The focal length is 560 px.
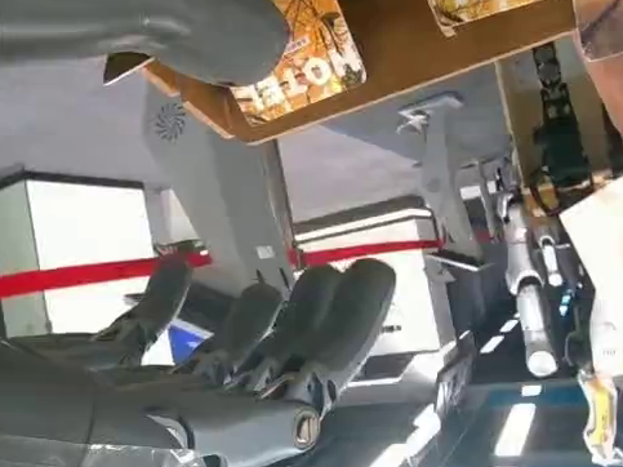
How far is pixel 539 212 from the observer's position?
6.617ft

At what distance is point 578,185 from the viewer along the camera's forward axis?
1.962 m

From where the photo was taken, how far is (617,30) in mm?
179

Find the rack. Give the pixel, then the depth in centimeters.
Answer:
(399,39), 20.9 centimeters

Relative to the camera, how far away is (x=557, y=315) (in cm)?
194.3

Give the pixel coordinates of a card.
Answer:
(314, 48)

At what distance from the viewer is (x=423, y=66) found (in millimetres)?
205

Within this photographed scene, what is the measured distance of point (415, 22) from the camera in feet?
0.677
